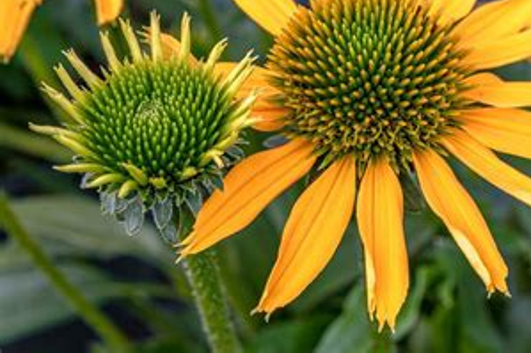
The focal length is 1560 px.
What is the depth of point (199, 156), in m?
0.299
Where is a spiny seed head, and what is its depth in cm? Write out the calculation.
Location: (151, 126)
Edges: (96, 188), (222, 43)
Apparent size = √((222 − 96)² + (188 − 43)²) = 192 px
Real size ≈ 3.7 cm
Distance from the camera = focal length × real size ÷ apparent size = 1560 × 3.7 ÷ 192 = 30.1 cm
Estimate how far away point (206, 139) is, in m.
0.301
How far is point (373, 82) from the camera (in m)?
0.329
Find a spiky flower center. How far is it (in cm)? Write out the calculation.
Location: (368, 73)
Edges: (272, 54), (460, 91)
Apparent size = √((460 − 272)² + (91 − 54)²) = 192 px
Real size ≈ 4.1 cm
Distance from the camera = focal length × real size ÷ apparent size = 1560 × 4.1 ÷ 192 = 33.3 cm
